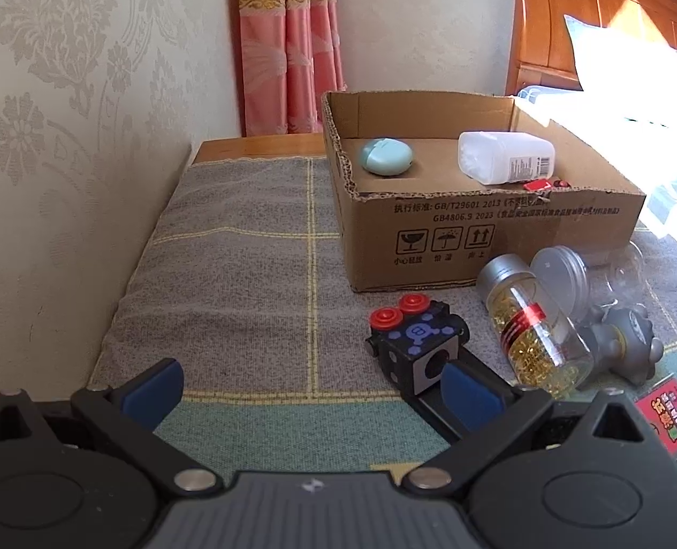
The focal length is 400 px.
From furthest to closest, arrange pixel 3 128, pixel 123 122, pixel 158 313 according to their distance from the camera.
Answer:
1. pixel 123 122
2. pixel 158 313
3. pixel 3 128

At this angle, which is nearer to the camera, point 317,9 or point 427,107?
point 427,107

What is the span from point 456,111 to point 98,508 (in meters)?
0.49

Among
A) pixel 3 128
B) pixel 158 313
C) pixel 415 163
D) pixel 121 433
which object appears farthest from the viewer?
pixel 415 163

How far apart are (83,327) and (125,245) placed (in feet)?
0.30

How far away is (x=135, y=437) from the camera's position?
6.9 cm

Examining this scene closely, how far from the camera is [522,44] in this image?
3.653ft

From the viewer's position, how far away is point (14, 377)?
14.2 centimetres

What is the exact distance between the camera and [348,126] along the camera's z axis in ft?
1.45

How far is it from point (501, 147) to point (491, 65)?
130.2 cm

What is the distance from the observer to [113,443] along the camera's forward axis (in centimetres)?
6.6

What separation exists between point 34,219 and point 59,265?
1.39 inches

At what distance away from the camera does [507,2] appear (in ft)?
3.78

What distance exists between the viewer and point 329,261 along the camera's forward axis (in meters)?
0.30

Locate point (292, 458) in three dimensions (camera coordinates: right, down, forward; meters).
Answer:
(-0.023, 0.095, 0.189)

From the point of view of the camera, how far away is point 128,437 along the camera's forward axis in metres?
0.07

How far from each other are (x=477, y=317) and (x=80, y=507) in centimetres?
25.7

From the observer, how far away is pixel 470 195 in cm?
23.2

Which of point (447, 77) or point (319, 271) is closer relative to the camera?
point (319, 271)

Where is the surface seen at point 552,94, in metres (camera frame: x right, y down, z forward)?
(0.730, -0.597, 1.105)

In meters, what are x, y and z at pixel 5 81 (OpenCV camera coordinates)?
(-0.161, -0.095, 0.126)

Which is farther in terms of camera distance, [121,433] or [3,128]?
[3,128]

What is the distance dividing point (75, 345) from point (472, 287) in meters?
0.27
